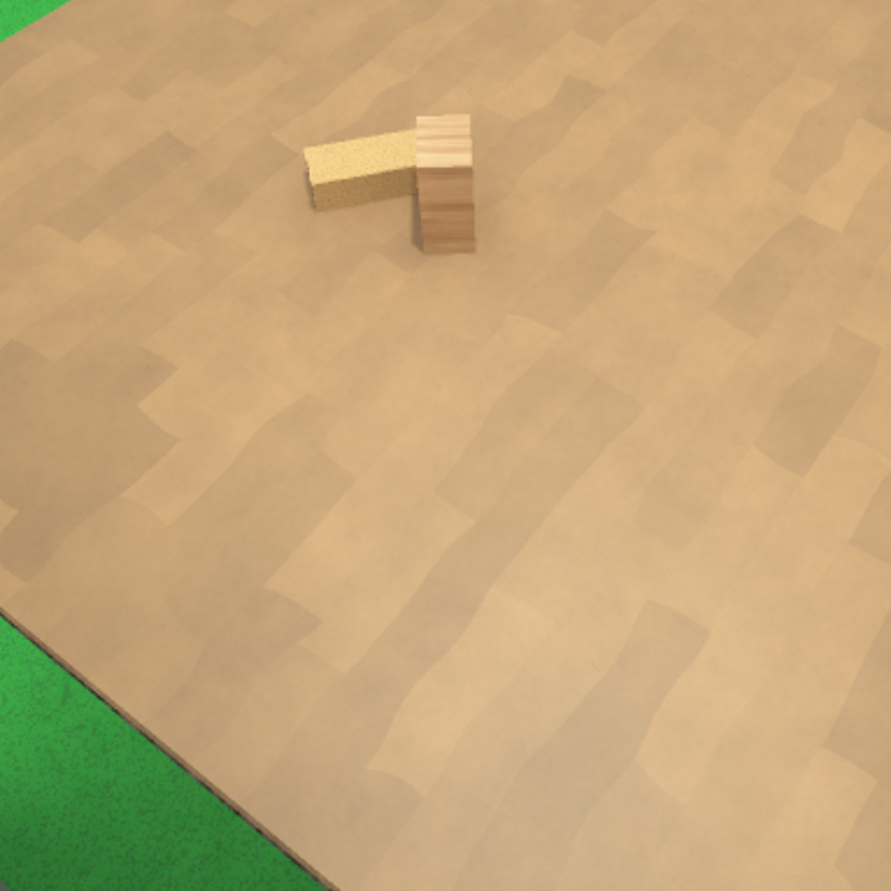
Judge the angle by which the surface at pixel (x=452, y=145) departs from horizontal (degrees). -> Roughly 0 degrees
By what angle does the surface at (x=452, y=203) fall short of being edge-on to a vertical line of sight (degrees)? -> Roughly 0 degrees
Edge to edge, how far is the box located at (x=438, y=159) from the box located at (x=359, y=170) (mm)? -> Roughly 11 millimeters
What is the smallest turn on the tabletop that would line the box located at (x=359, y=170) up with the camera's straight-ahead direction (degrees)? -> Roughly 81 degrees
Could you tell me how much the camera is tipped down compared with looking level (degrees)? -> Roughly 58 degrees
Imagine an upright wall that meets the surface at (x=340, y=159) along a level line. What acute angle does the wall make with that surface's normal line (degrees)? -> Roughly 0 degrees
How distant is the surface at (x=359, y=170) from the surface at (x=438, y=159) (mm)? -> Roughly 89 millimeters
